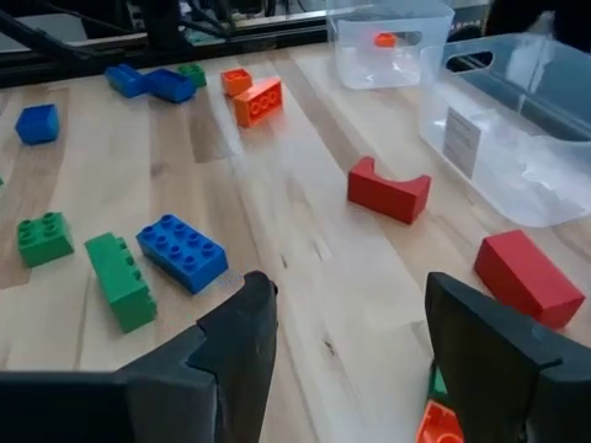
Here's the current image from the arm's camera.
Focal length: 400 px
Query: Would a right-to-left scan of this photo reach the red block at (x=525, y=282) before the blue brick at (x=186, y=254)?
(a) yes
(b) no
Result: a
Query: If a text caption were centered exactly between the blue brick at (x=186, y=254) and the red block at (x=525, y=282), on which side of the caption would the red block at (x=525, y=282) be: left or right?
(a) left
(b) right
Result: b
